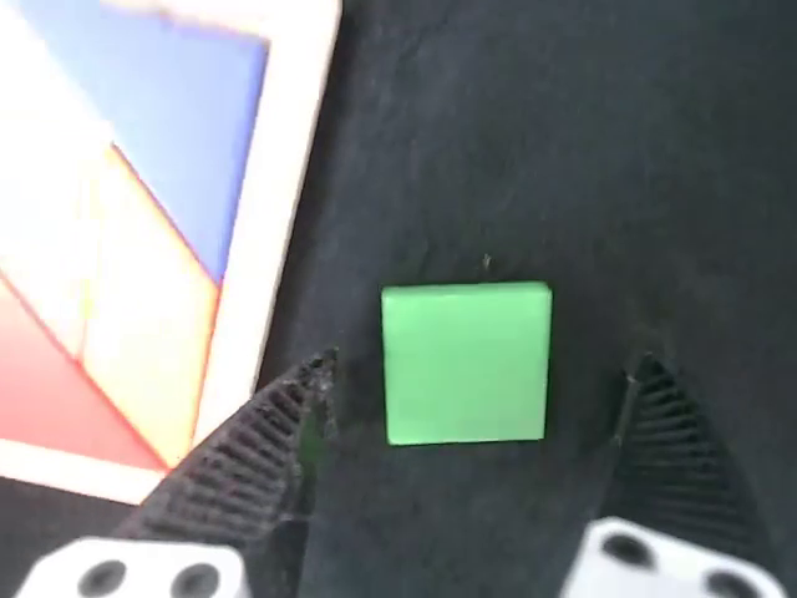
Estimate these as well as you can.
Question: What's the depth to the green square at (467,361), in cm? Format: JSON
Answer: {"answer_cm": 12.5}

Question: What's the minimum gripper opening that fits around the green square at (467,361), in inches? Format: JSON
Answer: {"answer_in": 1.4}

